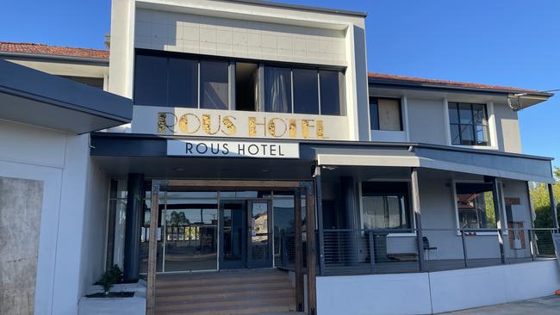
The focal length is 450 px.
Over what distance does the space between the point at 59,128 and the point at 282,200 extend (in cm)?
718

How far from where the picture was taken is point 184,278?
11.0m

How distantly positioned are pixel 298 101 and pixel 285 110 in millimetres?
515

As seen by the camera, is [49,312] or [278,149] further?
[278,149]

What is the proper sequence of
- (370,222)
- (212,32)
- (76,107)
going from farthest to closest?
(370,222)
(212,32)
(76,107)

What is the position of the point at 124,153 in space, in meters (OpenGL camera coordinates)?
(-3.24, 0.08, -9.44)

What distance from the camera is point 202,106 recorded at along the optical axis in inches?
468

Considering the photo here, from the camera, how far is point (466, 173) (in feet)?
40.0

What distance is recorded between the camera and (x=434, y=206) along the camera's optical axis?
14977 millimetres

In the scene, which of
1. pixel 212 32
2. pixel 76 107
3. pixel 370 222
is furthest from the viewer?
pixel 370 222

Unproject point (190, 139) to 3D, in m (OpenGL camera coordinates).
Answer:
(-1.89, 0.37, -9.59)

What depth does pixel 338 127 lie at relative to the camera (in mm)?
12750

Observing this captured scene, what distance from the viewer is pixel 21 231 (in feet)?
25.8

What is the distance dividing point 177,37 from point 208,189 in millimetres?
4325

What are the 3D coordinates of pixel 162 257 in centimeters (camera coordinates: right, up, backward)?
(-326, -278, -1258)

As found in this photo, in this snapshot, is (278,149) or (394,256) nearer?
(278,149)

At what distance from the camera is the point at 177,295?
10.2 meters

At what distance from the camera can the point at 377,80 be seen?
14188 millimetres

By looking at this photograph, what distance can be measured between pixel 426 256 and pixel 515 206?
383 cm

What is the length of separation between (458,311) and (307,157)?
4938mm

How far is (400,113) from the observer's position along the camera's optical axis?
15172mm

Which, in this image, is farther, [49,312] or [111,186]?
[111,186]

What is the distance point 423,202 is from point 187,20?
30.4 ft
